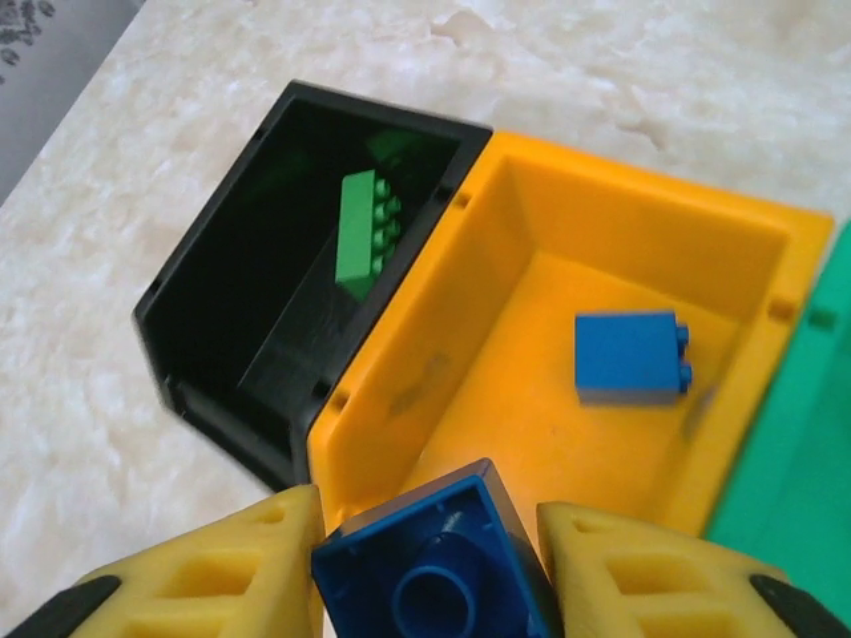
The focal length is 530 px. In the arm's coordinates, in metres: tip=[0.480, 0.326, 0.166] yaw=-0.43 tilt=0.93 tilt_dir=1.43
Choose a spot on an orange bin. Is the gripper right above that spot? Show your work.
Orange bin: at (439, 332)
Going straight down, the gripper lands at: (429, 522)
Error right in the image ≈ -0.030 m
Error up in the image ≈ 0.079 m
Image right, in the arm's axes = (cos(yaw), sin(yaw)) = (cos(-0.43), sin(-0.43)) = (0.909, -0.417)
Image up, in the arm's axes = (-sin(yaw), cos(yaw)) = (0.417, 0.909)
Move = error right · image right + error up · image up = -0.030 · (0.909, -0.417) + 0.079 · (0.417, 0.909) = (0.006, 0.084) m
Goal = tip + move = (0.480, 0.326) + (0.006, 0.084) = (0.486, 0.410) m
Length of the move = √(0.006² + 0.084²) = 0.084 m
Lined up (within 0.02 m)? 0.084 ≥ 0.02, so no
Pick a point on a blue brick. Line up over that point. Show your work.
Blue brick: at (416, 592)
Going straight down, the gripper lands at: (429, 522)
Error right in the image ≈ -0.001 m
Error up in the image ≈ -0.012 m
Image right, in the arm's axes = (cos(yaw), sin(yaw)) = (cos(-0.43), sin(-0.43)) = (0.909, -0.417)
Image up, in the arm's axes = (-sin(yaw), cos(yaw)) = (0.417, 0.909)
Move = error right · image right + error up · image up = -0.001 · (0.909, -0.417) + (-0.012) · (0.417, 0.909) = (-0.006, -0.010) m
Goal = tip + move = (0.480, 0.326) + (-0.006, -0.010) = (0.474, 0.316) m
Length of the move = √((-0.006)² + (-0.010)²) = 0.012 m
Lined up before the move (within 0.02 m)? 0.012 < 0.02, so yes
